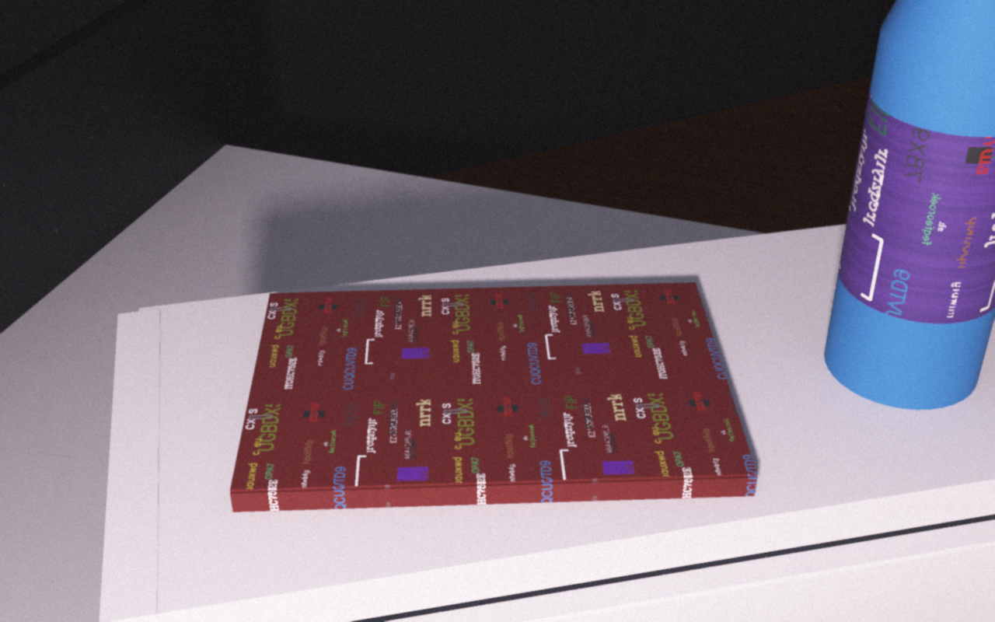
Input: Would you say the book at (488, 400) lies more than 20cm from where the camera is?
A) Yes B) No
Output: A
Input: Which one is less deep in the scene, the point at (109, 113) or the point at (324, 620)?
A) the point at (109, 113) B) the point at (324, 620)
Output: B
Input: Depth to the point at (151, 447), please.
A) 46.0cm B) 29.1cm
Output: A
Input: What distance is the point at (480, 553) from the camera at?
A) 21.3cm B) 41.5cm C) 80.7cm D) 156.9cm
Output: B
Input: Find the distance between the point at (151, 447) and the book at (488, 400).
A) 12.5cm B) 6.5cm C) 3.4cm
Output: A
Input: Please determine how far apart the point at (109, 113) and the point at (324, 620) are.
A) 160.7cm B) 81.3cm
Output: B
